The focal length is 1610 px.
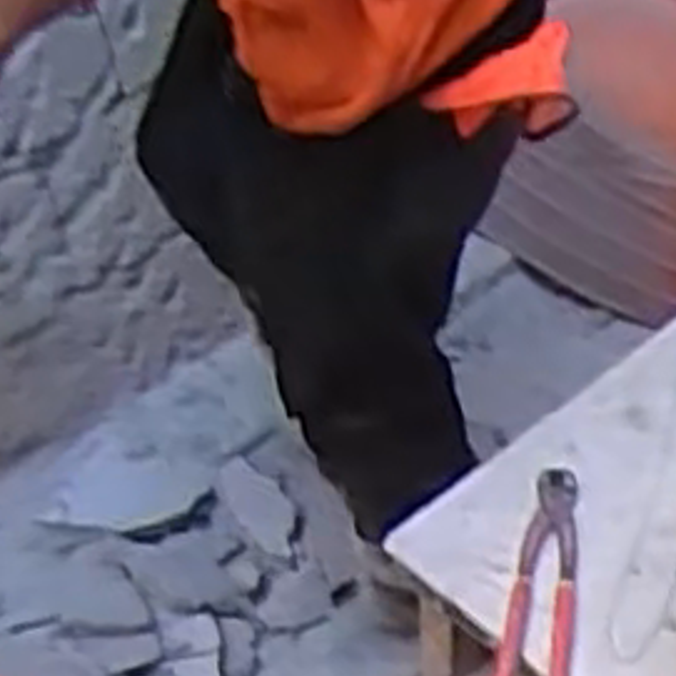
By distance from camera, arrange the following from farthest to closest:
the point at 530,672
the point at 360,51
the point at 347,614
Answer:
1. the point at 347,614
2. the point at 530,672
3. the point at 360,51

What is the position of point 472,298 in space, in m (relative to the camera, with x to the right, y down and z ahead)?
(0.173, -0.050, 2.063)

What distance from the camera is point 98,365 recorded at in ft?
6.187

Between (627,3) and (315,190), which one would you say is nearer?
(315,190)

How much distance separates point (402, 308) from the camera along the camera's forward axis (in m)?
1.200

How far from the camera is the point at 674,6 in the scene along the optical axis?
1874 mm

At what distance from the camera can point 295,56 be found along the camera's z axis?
1.000 metres

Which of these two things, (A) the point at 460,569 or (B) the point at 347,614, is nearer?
(A) the point at 460,569

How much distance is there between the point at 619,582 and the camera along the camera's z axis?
111.0 centimetres

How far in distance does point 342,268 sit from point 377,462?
0.254 meters

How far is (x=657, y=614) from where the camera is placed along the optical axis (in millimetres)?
1097

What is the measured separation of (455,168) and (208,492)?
0.834 m

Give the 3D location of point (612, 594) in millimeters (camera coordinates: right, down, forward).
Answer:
(192, 179, 1104)

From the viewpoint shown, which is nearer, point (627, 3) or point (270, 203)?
point (270, 203)

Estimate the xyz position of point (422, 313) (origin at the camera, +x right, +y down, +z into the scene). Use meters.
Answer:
(0.063, -0.018, 1.198)

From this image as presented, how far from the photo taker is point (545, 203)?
76.51 inches

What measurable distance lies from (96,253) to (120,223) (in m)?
0.043

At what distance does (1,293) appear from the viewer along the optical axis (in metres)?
1.738

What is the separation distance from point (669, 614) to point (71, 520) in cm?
86.6

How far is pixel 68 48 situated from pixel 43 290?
0.284 metres

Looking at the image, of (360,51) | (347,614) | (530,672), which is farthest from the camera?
(347,614)

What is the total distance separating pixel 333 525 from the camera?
1.821m

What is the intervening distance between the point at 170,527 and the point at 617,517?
758mm
